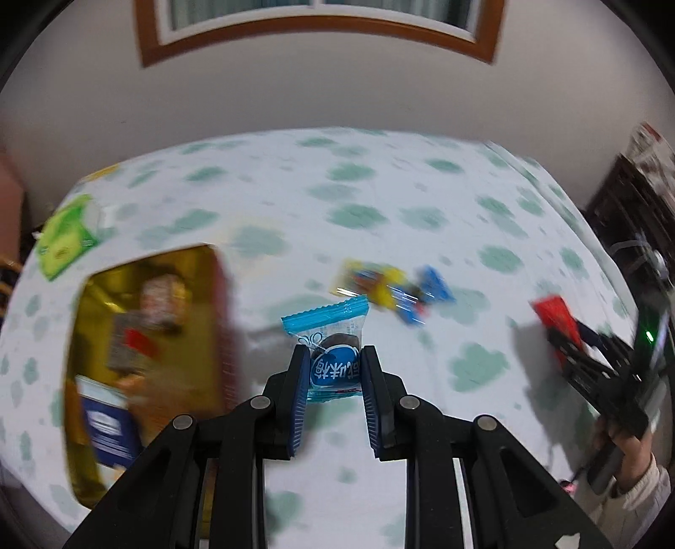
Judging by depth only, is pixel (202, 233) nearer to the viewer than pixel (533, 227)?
Yes.
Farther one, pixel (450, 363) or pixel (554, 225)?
pixel (554, 225)
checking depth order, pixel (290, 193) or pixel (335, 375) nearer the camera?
Pixel (335, 375) is nearer the lens.
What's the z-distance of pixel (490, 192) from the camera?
About 366 mm.
